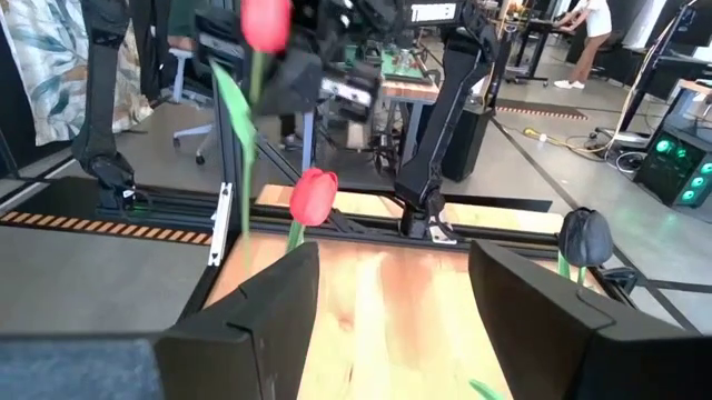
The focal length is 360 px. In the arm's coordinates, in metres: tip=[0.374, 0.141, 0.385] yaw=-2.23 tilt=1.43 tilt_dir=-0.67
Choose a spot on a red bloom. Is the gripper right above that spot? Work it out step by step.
Red bloom: at (317, 185)
Going straight down, the gripper lands: below the image
Gap right in the image ≈ -0.035 m
Gap up in the image ≈ 0.171 m
Image right, in the arm's axes = (cos(yaw), sin(yaw)) = (cos(-2.23), sin(-2.23)) = (-0.612, -0.790)
Image up, in the arm's axes = (-sin(yaw), cos(yaw)) = (0.790, -0.612)
Move = gap right · image right + gap up · image up = -0.035 · (-0.612, -0.790) + 0.171 · (0.790, -0.612) = (0.157, -0.077) m
New position = tip + move = (0.374, 0.141) + (0.157, -0.077) = (0.531, 0.064) m
Distance to move = √(0.157² + (-0.077)²) = 0.175 m
Lined up (within 0.02 m)? 0.175 ≥ 0.02, so no
